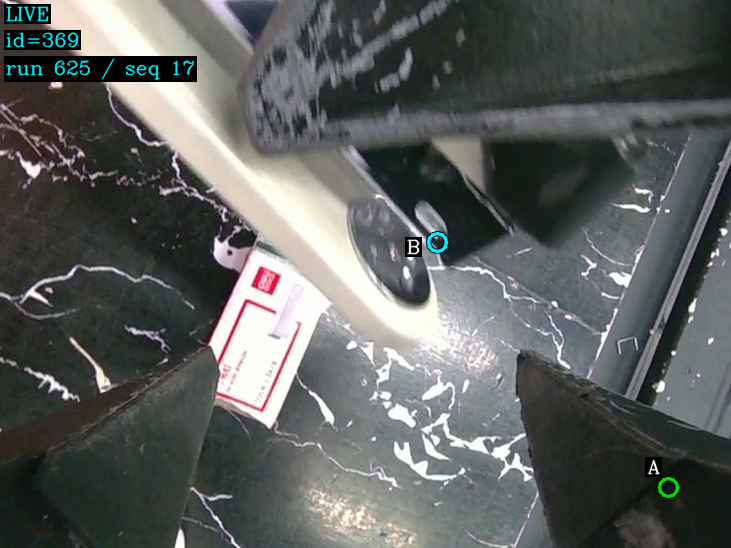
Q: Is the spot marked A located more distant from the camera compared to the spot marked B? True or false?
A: False.
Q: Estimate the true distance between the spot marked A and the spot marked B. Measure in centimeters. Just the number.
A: 5.9
